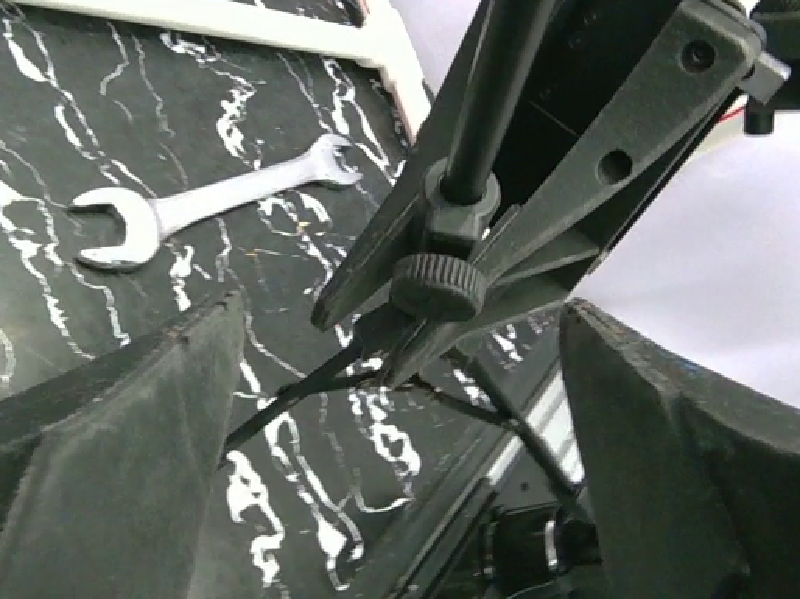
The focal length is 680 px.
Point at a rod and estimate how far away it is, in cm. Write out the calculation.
Pixel: (509, 31)
Endpoints: (486, 13), (543, 32)
Apparent size = √((543 − 486)² + (32 − 13)²) = 60 px
True size ≈ 1.0 cm
Distance = focal length × true size ÷ apparent size = 680 × 1.0 ÷ 60 = 11.3 cm
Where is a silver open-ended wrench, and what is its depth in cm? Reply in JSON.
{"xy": [151, 218], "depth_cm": 37.2}
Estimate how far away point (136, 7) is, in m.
0.409
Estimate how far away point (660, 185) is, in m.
0.198
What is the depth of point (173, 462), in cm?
10.9
